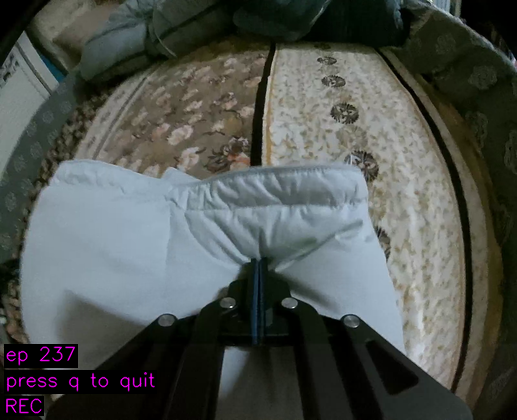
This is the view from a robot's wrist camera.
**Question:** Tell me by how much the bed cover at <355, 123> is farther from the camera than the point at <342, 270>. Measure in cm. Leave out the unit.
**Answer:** 14

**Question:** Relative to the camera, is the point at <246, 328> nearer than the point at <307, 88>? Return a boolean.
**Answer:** true

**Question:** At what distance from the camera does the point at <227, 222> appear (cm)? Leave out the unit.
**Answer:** 13

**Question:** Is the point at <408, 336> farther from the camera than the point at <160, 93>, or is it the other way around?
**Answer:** point at <160, 93>

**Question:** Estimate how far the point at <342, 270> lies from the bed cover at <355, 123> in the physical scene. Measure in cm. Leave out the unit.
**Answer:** 24

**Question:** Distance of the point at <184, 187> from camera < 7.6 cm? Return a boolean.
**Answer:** false

